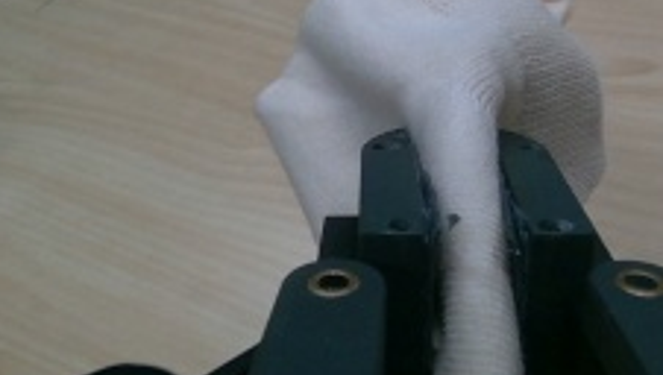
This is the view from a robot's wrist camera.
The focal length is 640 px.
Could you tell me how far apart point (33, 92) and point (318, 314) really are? Between point (33, 92) and point (318, 314), the distance is 14.9 inches.
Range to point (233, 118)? The camera is separated from point (233, 118) by 12.7 inches.
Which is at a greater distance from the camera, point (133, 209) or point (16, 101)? Of point (133, 209) and point (16, 101), the one sitting further away is point (16, 101).
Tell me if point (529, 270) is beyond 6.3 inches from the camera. no
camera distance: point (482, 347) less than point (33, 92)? yes
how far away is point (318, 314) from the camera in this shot From where the picture was taken, point (318, 314) is about 2.6 inches away.
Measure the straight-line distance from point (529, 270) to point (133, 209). Point (529, 270) and point (133, 209) are 10.2 inches apart.
